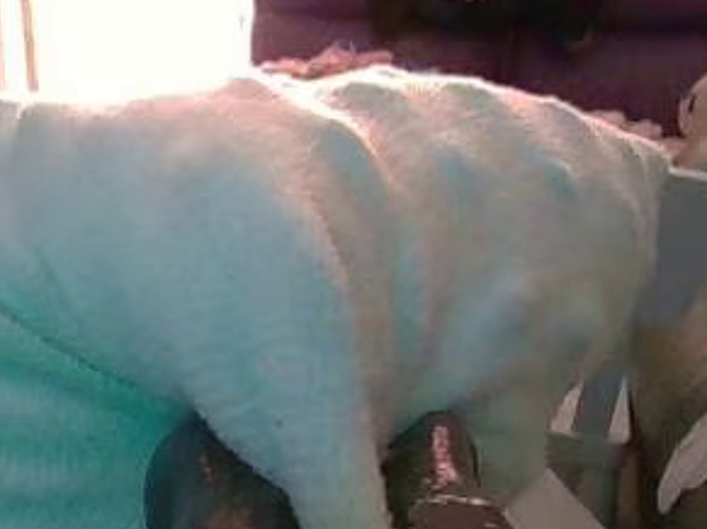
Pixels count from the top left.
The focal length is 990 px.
What's the distance to the surface at column 76, row 226 from the camera position? Use cm. A rough figure will do. Number only.
11
what depth is the surface at column 234, row 314 at
Use cm. A rough figure will do. Number only.
8
How far does the surface at column 421, row 416 sit from the surface at column 78, row 270? Use cm. A rough figure will do. Number only.
4
How much is the distance from the surface at column 436, row 200 to the surface at column 234, row 314? Use cm. A rough figure will do. Number only.
4
